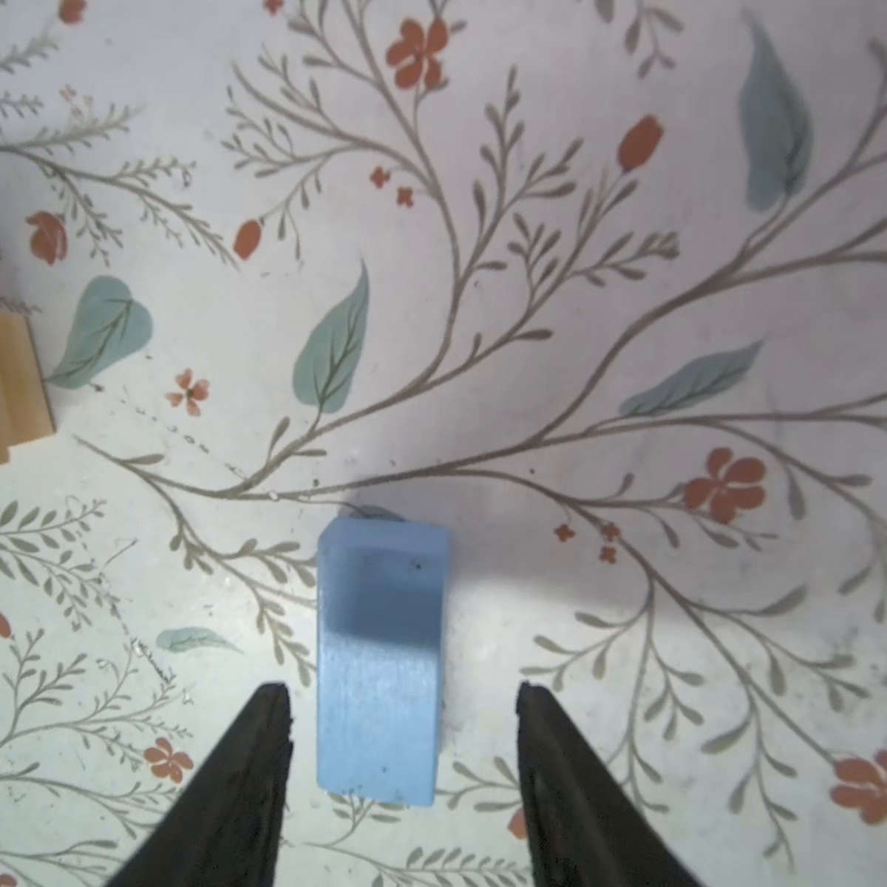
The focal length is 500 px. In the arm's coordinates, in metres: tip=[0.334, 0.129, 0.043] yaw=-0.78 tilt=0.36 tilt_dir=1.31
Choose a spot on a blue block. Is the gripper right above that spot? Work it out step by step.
Blue block: pixel (381, 559)
Spot straight below the gripper: (409, 668)
Error right in the image ≈ -0.006 m
Error up in the image ≈ 0.022 m
Image right, in the arm's axes = (cos(yaw), sin(yaw)) = (cos(-0.78), sin(-0.78)) = (0.711, -0.703)
Image up, in the arm's axes = (-sin(yaw), cos(yaw)) = (0.703, 0.711)
Move = error right * image right + error up * image up = -0.006 * (0.711, -0.703) + 0.022 * (0.703, 0.711) = (0.011, 0.020) m
Target = tip + move = (0.334, 0.129) + (0.011, 0.020) = (0.345, 0.149) m
Length of the move = sqrt(0.011^2 + 0.020^2) = 0.023 m
Lined up (within 0.02 m)? 0.023 >= 0.02, so no
